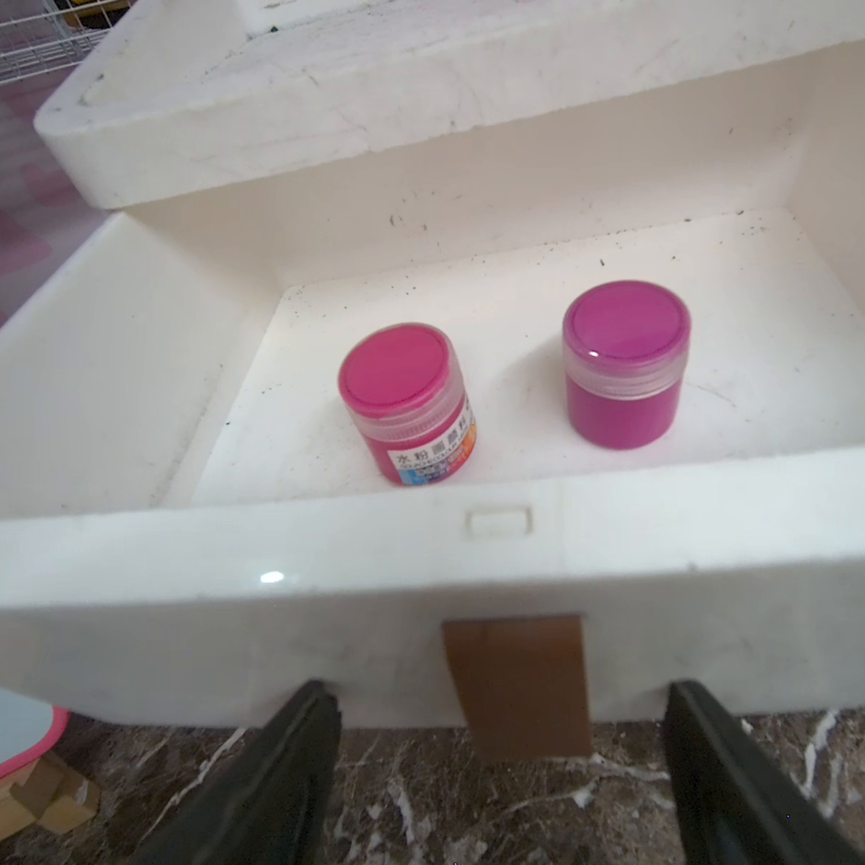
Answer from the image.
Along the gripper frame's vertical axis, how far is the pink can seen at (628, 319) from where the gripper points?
Up: 5.4 cm
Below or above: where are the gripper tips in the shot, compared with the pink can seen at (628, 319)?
Below
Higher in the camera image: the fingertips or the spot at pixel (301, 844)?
The fingertips
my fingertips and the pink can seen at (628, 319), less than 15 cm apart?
Yes
